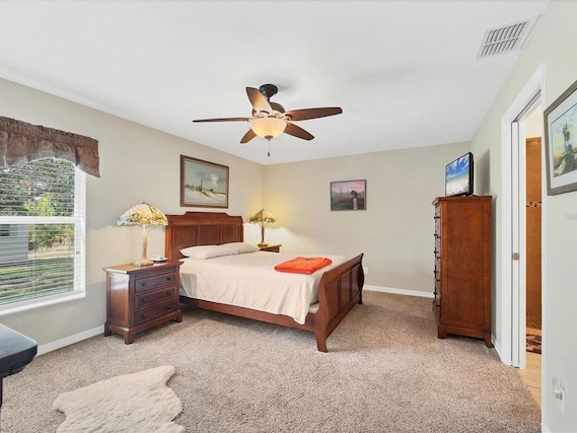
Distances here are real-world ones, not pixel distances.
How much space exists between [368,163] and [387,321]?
9.01ft

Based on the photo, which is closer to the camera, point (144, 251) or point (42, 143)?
point (42, 143)

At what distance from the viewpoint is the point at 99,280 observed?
3.06m

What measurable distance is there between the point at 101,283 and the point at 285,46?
9.95ft

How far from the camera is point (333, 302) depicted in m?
3.11

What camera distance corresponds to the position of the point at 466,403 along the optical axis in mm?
1999

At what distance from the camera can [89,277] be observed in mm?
2968

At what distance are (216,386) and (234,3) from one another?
2565 millimetres

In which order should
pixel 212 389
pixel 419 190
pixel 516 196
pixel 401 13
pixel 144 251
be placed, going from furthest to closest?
pixel 419 190 → pixel 144 251 → pixel 516 196 → pixel 212 389 → pixel 401 13

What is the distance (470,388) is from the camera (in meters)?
2.17

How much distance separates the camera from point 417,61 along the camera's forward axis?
7.37 feet

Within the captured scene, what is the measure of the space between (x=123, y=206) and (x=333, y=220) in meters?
3.54

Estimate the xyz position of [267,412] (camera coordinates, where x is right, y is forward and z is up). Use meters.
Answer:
(-0.14, 1.87, -1.29)

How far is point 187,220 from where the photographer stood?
4112mm

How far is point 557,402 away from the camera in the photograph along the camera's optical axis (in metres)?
1.59

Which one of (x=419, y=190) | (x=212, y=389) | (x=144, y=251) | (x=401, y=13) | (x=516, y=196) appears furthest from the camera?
(x=419, y=190)

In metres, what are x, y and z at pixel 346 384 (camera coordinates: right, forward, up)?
(0.44, 2.19, -1.28)

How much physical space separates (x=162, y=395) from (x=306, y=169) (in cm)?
448

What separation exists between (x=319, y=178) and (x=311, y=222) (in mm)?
867

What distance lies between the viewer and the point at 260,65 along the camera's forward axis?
7.39 ft

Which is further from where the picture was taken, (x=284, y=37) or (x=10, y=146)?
(x=10, y=146)

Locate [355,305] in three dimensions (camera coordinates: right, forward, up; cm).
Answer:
(96, 417, -129)

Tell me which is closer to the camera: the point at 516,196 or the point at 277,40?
the point at 277,40
